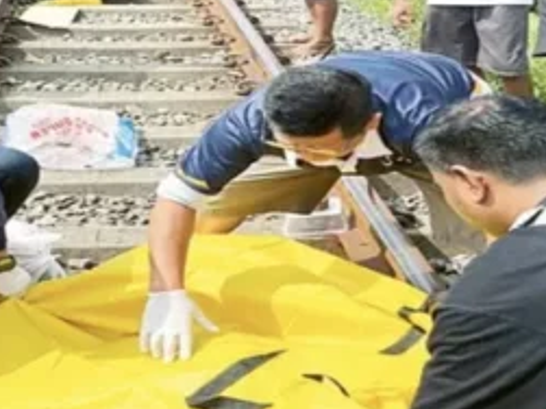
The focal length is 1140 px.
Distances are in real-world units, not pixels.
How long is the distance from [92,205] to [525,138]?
2.72 meters

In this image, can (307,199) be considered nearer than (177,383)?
No

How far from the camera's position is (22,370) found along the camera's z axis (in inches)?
113

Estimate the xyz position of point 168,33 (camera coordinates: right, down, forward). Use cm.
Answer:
(-67, -111, 750)

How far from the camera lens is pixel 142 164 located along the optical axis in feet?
16.2

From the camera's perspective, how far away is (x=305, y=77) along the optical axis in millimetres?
2877

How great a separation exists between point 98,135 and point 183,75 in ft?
4.79

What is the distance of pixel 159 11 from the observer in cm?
841

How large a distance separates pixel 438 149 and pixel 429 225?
7.24 ft

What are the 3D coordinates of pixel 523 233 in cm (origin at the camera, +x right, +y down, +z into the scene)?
(40, 5, 177)

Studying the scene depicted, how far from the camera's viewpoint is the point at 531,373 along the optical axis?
5.68 feet

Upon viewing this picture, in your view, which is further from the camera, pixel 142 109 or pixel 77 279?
pixel 142 109

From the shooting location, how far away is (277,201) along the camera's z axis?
12.8ft

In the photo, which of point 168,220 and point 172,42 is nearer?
point 168,220

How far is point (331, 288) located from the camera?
3.09 meters

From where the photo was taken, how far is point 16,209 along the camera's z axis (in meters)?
3.90

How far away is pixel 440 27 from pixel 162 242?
9.76 ft

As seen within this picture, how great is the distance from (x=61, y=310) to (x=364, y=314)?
2.67 ft

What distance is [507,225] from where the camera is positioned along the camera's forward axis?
6.58 ft

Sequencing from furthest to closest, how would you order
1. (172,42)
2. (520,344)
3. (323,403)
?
(172,42) > (323,403) > (520,344)

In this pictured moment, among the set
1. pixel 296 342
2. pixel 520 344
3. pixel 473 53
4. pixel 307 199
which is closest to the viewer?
pixel 520 344

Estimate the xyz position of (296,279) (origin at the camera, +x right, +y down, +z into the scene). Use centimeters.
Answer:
(7, 21, 314)

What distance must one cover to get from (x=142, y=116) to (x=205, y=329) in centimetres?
277
